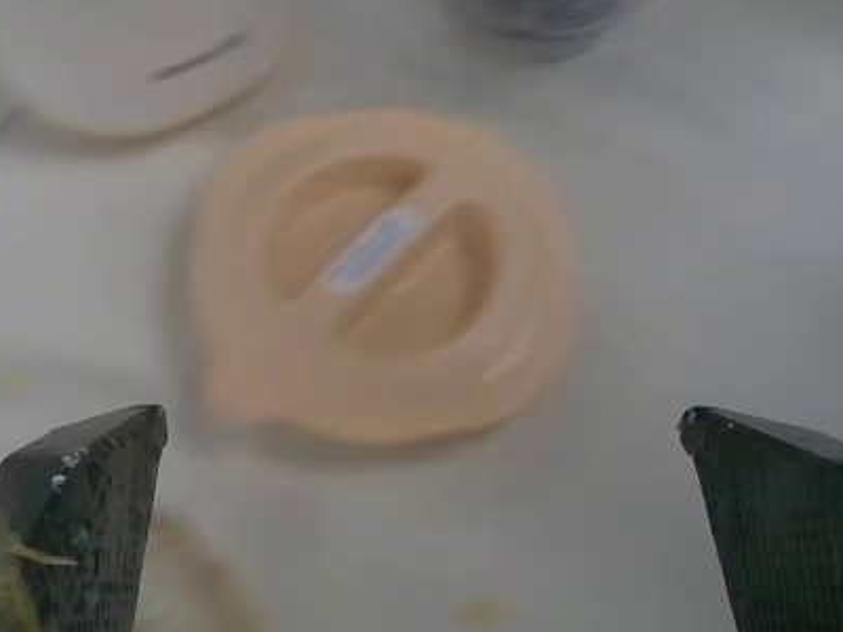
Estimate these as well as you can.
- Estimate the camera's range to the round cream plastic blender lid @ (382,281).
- 27.3 cm
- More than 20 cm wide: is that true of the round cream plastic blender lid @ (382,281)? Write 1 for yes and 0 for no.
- 0
